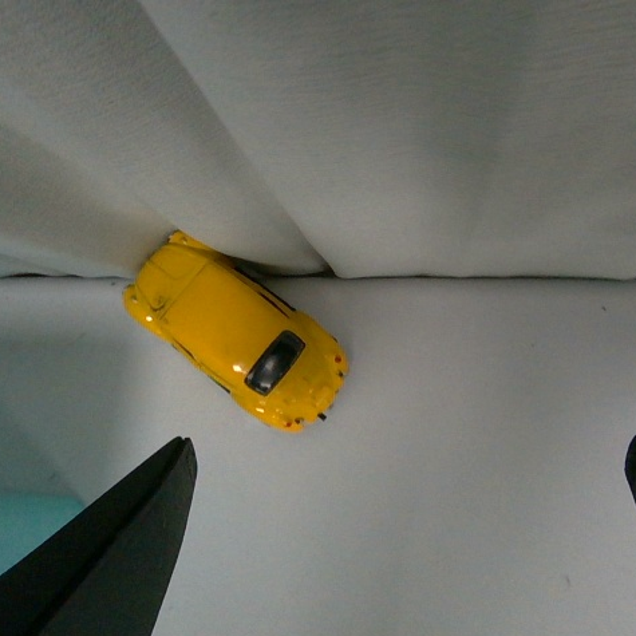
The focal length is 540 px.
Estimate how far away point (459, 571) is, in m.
0.219
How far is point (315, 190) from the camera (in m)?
0.129
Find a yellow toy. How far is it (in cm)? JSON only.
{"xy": [264, 351], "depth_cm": 20.7}
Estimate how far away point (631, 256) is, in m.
0.176
